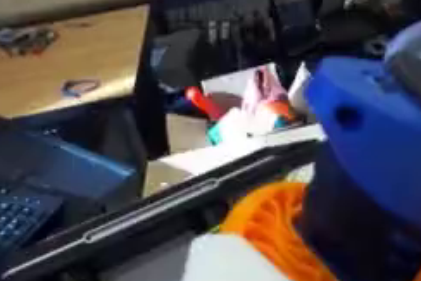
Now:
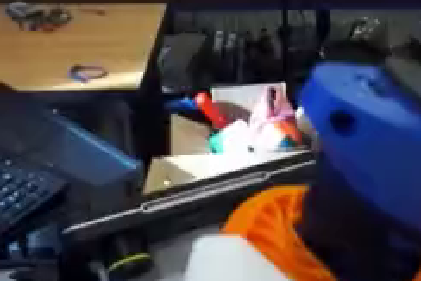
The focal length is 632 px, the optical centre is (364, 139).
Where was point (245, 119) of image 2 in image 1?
[239, 106]
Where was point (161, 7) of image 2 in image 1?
[145, 9]
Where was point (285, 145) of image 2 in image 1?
[280, 126]
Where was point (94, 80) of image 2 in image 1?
[86, 93]
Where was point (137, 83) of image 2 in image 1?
[129, 89]
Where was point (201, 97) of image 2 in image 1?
[191, 92]
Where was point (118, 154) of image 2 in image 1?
[112, 163]
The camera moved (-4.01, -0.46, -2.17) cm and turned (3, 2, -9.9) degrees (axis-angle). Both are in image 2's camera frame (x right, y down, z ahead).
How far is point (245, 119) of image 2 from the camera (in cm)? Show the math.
In image 1: (239, 106)
Lens distortion: small
With the camera's turn undone = (239, 106) rotated by (-3, -2, 9.9) degrees = (221, 116)
Shift in x = 221 - 245 = -24 px
Pixels from centre = 221 - 364 = -143 px
Depth = (focal length · move right - pixels from centre · move ahead) / shift = (632 · (-4.01) - (-143) · (-2.17)) / (-24) = (-2534.32 - 310.31) / (-24) = -2844.63 / (-24) = 118.5 cm
